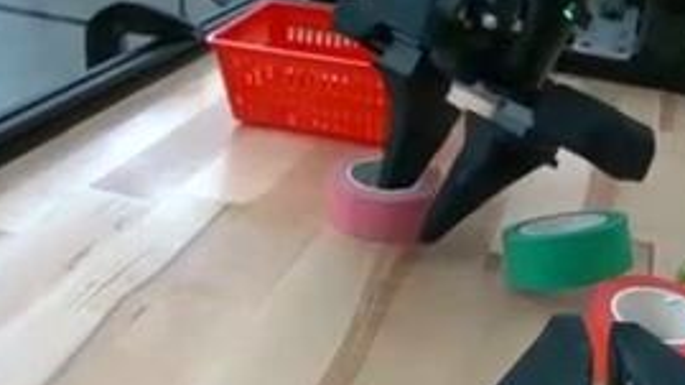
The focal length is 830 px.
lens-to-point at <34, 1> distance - 293 cm.
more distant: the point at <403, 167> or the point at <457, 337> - The point at <403, 167>.
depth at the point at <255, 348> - 33 cm.
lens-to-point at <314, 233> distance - 41 cm.
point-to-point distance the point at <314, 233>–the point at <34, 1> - 277 cm.
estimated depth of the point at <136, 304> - 36 cm.
